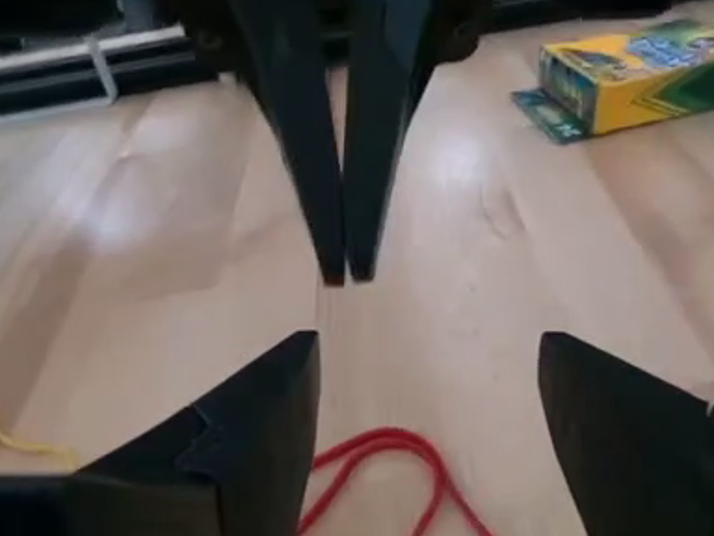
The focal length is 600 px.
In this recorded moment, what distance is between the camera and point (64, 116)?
48.0 cm

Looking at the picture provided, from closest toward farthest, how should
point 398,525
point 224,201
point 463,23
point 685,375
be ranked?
point 463,23, point 398,525, point 685,375, point 224,201

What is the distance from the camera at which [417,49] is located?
0.109 m

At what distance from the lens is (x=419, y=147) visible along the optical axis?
0.339 meters

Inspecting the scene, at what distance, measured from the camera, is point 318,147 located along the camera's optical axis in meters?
0.106

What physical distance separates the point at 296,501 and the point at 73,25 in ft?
0.448

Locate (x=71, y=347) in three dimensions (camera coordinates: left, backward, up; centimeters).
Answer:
(11.8, -25.4, -3.3)

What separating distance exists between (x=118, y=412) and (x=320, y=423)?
0.077 metres

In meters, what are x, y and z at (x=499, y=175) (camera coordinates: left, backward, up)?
(-0.072, -0.302, 0.047)

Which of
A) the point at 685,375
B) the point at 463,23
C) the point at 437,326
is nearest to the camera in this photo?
the point at 463,23

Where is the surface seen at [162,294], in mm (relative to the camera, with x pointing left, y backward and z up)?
(87, -272, -12)

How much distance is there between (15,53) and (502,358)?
566 mm

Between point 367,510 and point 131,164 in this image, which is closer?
point 367,510

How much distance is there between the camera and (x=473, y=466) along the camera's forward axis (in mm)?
178

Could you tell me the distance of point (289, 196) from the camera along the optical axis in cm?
32.0

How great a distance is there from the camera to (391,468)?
0.599 feet

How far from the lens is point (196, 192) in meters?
0.342

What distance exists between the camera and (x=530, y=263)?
0.244 m

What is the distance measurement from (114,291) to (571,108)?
0.256m

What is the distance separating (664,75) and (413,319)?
0.642 feet

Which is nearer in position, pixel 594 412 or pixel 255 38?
pixel 594 412

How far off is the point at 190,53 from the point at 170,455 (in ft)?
1.578

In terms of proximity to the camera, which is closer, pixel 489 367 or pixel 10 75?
pixel 489 367
